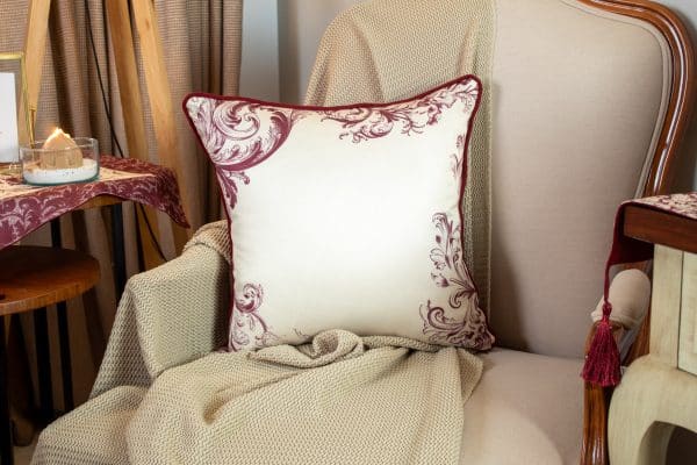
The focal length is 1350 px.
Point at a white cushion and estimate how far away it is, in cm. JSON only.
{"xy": [345, 216], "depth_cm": 209.3}
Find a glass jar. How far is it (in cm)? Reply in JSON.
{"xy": [60, 163], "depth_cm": 229.8}
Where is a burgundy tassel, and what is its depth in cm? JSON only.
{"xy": [603, 355], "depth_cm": 178.2}
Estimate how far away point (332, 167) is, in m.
2.116
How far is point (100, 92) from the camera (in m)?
2.822
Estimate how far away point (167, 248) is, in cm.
290.1
